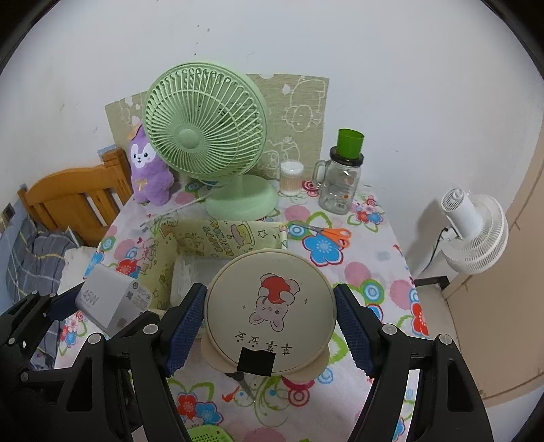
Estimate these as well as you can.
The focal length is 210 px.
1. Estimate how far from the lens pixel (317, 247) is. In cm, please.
approximately 39.7 centimeters
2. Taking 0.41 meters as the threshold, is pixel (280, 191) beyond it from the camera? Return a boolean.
true
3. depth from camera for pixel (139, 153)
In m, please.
approximately 0.415 meters
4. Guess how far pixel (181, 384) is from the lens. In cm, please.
approximately 22.1 centimeters
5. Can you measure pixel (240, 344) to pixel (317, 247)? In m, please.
approximately 0.321 meters
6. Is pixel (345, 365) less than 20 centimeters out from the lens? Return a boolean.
false
